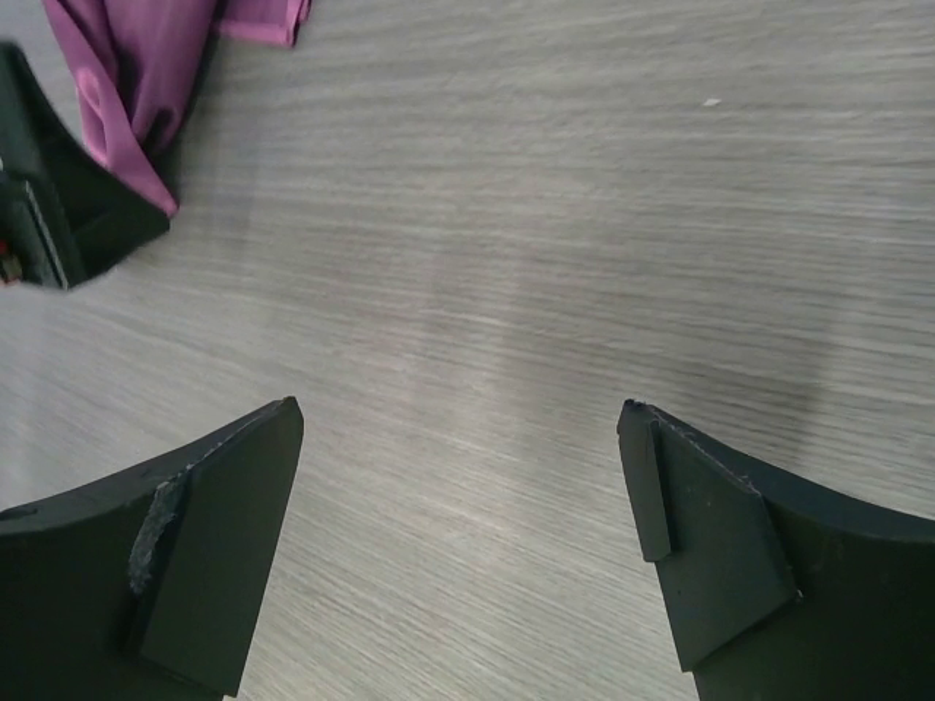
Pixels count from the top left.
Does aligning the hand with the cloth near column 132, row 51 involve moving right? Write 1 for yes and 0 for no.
0

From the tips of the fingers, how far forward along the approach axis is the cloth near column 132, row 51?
299mm

